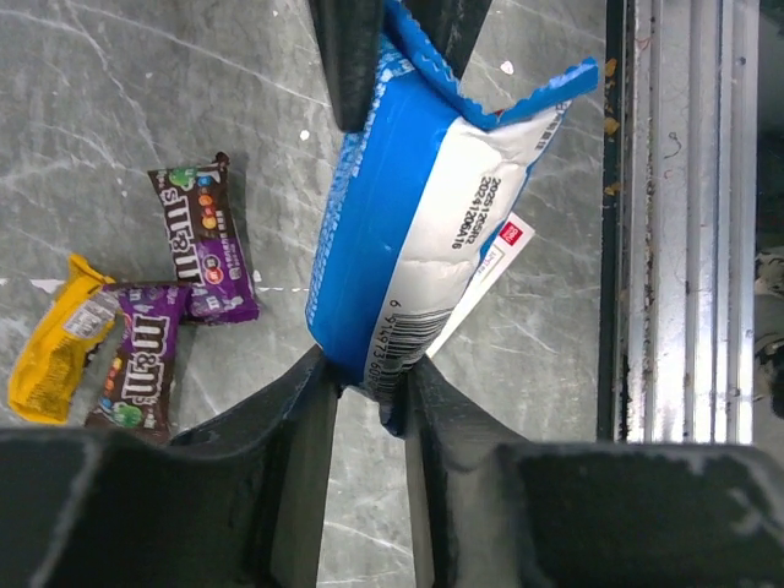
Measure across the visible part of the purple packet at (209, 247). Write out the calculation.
Actual size ≈ 11.4 cm
Edge pixels: (188, 167), (230, 323)
Size in pixels = sqrt((230 - 188)^2 + (323 - 167)^2) = 162 px
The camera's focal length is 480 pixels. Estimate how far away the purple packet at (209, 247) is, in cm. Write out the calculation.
Distance = focal length * actual size / size in pixels = 480 * 11.4 / 162 = 33.8 cm
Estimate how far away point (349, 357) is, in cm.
11.9
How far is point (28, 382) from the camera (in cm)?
32.3
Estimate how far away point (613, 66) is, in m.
0.358
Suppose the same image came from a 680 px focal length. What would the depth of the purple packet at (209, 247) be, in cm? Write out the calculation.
Distance = focal length * actual size / size in pixels = 680 * 11.4 / 162 = 47.9 cm
